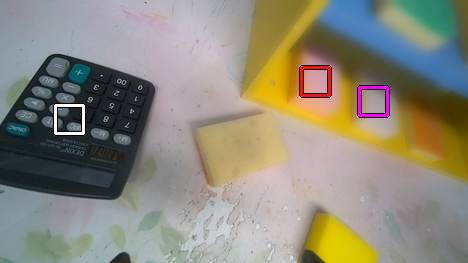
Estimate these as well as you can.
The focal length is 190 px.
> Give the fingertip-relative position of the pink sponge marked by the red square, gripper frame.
155 millimetres to the right / 49 millimetres up / 229 millimetres forward.
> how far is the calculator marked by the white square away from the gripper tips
192 millimetres.
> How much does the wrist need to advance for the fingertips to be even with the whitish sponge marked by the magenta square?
245 millimetres.
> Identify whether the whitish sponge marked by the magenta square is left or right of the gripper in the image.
Right.
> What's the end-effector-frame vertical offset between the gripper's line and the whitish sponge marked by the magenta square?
17 millimetres up.
